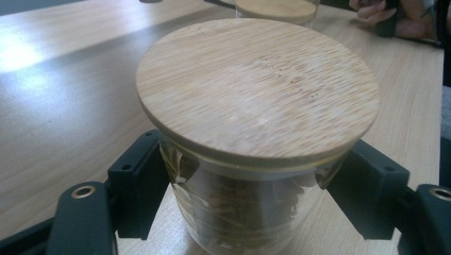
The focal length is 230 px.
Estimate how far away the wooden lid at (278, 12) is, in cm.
18.4
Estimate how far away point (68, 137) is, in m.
0.186
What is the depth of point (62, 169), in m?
0.163
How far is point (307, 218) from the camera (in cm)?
14.5
